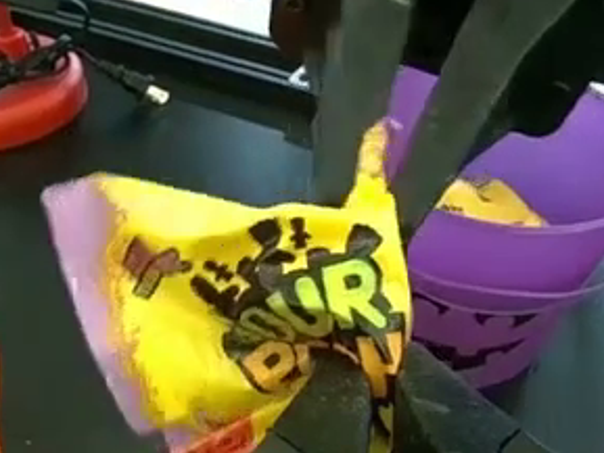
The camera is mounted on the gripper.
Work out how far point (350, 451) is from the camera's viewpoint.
2.7 inches
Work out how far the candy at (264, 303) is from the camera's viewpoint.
4.2 inches
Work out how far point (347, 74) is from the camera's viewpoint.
5.1 inches
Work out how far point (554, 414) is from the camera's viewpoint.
12.9 inches
